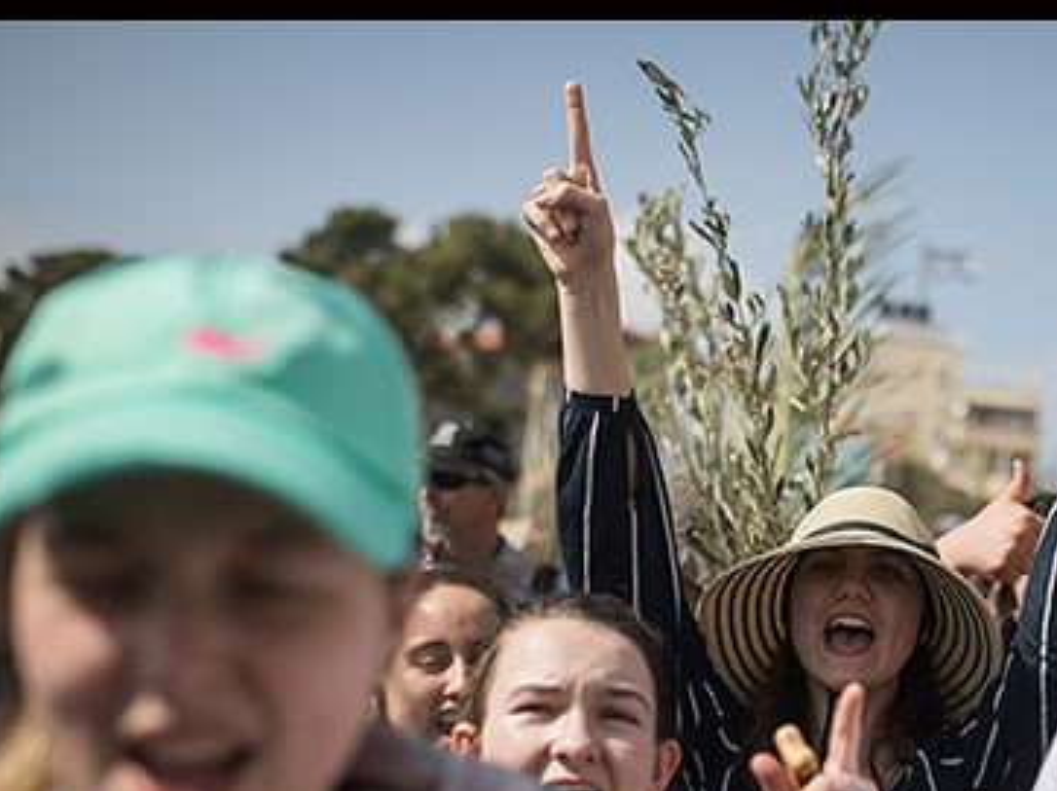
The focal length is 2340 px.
the mint green baseball cap at (214, 398) depth from viewpoint: 1098mm
